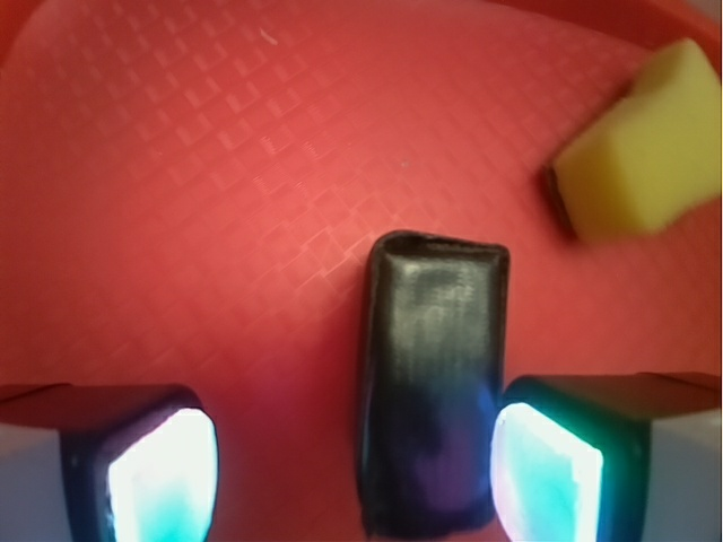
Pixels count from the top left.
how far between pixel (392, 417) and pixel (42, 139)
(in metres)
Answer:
0.127
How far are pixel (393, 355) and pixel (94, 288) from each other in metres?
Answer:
0.086
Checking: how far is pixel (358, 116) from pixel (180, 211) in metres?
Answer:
0.061
